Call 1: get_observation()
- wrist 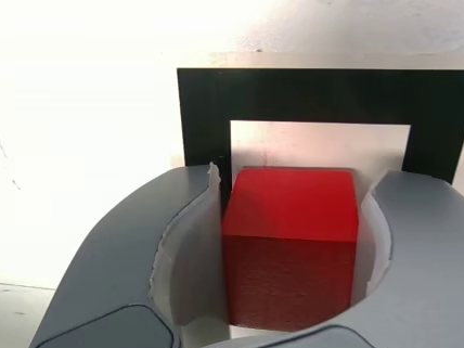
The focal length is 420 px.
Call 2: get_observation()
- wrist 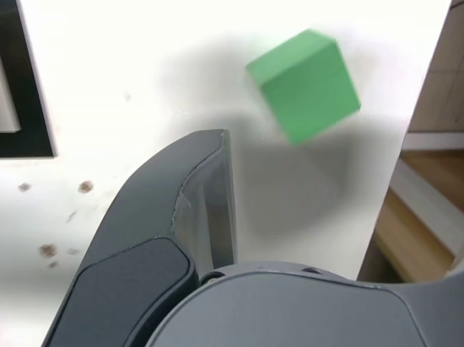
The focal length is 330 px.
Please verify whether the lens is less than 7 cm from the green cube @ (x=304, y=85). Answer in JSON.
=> {"estimate": false}
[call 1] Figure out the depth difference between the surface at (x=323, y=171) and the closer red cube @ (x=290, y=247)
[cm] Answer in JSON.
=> {"estimate_cm": 3.2}
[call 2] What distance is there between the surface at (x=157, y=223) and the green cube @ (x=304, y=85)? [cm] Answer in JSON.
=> {"estimate_cm": 10.6}
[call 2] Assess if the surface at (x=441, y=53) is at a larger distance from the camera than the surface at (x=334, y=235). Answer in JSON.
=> {"estimate": true}
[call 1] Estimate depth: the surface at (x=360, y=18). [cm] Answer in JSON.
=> {"estimate_cm": 13.2}
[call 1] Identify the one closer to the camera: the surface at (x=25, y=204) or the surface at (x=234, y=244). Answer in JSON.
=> {"estimate": "surface at (x=234, y=244)"}
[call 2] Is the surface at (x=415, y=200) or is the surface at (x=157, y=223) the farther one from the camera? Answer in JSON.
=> {"estimate": "surface at (x=415, y=200)"}
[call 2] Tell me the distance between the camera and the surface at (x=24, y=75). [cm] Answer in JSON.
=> {"estimate_cm": 17.3}
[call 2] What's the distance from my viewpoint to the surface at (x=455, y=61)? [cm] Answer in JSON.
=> {"estimate_cm": 93.5}
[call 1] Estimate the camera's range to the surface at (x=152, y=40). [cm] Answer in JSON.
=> {"estimate_cm": 14.4}
